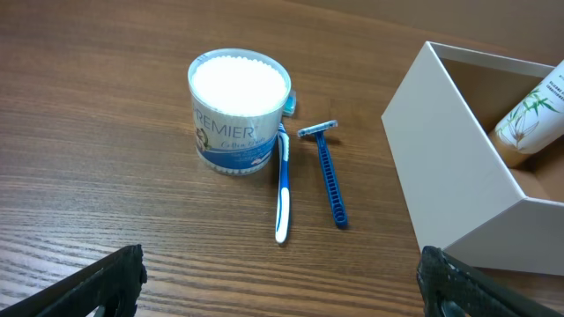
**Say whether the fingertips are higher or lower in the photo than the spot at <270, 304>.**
The fingertips are higher in the photo.

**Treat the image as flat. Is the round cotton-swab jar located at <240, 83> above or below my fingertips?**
In the image, the round cotton-swab jar located at <240, 83> is above the fingertips.

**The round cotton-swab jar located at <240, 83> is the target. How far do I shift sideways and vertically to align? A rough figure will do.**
The move is 3 cm left and 3 cm up.

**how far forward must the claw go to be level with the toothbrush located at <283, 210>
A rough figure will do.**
I'd say 12 cm.

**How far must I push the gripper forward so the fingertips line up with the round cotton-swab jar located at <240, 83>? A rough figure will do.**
15 cm along the approach axis.

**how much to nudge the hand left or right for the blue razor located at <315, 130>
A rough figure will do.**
3 cm right, more or less.

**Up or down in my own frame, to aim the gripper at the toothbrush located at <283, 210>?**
To aim directly at the toothbrush located at <283, 210>, the end effector must shift, in its own frame, down.

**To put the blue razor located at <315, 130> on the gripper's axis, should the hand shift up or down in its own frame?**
In the end effector's frame, pointing straight at the blue razor located at <315, 130> requires the gripper to move down.

